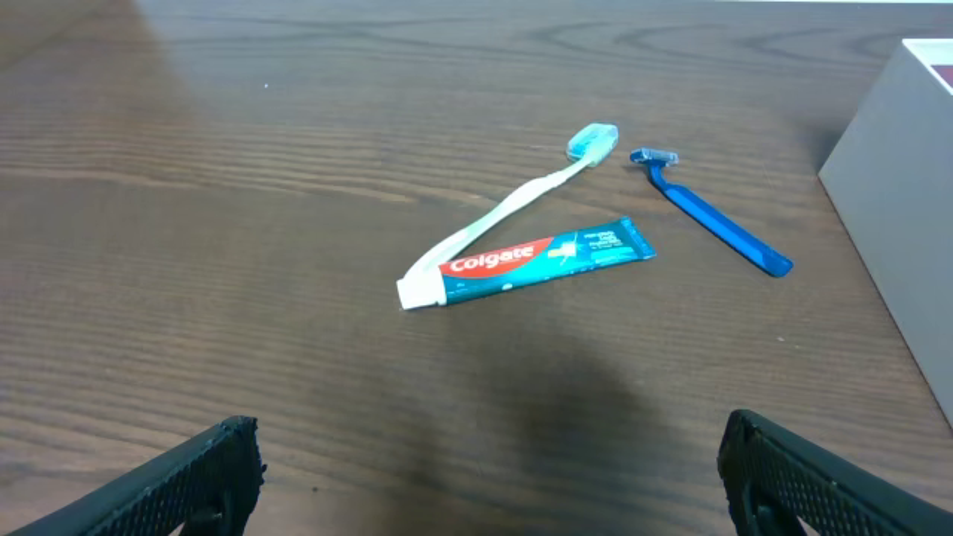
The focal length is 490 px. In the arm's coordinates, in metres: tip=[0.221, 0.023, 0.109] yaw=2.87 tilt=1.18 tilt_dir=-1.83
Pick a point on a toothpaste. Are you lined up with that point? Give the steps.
Toothpaste: at (530, 261)
Going straight down, the gripper lands: below the picture
Gap right in the picture ≈ 0.027 m
Gap up in the picture ≈ 0.141 m
Picture right, in the arm's axes = (cos(yaw), sin(yaw)) = (cos(2.87), sin(2.87)) = (-0.963, 0.268)
Picture up, in the arm's axes = (-sin(yaw), cos(yaw)) = (-0.268, -0.963)
Move = gap right × picture right + gap up × picture up = 0.027 × (-0.963, 0.268) + 0.141 × (-0.268, -0.963) = (-0.064, -0.129) m
New position = tip + move = (0.221, 0.023) + (-0.064, -0.129) = (0.157, -0.106) m
Length of the move = √((-0.064)² + (-0.129)²) = 0.144 m
Lined up (within 0.02 m)? 0.144 ≥ 0.02, so no
